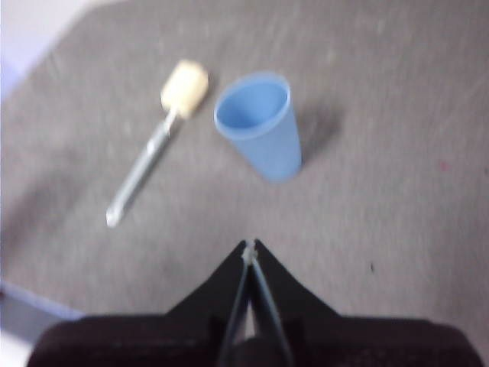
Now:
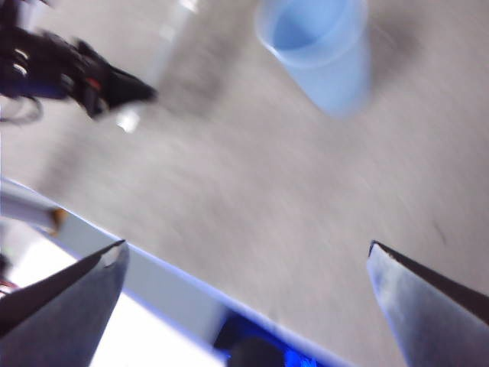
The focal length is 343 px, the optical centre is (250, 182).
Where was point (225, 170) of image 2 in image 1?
[177, 234]
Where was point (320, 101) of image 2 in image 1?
[261, 168]
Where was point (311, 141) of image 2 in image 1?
[255, 203]
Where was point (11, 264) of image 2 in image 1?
out of view
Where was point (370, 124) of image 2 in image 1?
[304, 186]
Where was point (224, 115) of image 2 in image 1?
[176, 185]
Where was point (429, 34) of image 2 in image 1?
[343, 117]
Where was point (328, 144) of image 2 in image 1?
[270, 205]
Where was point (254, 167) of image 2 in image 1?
[205, 228]
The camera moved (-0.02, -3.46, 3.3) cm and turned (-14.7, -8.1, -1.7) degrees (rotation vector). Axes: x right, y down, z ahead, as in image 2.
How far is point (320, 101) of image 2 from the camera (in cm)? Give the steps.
Match in image 1: (261, 168)
Lens distortion: small
With the camera's turn undone = (261, 168) rotated by (14.7, 8.1, 1.7) degrees = (314, 77)
Parallax in y = 77 − 101 = -24 px
Pixels from centre = 77 − 182 = -105 px
Depth = (focal length × move down − pixels from centre × move ahead) / parallax = (343 × (-3.46) − (-105) × 3.3) / (-24) = (-1186.78 − (-346.5)) / (-24) = -840.28 / (-24) = 35.0 cm
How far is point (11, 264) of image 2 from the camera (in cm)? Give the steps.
Match in image 1: out of view, so can't triangulate
Depth by eye ≈ 51.0 cm
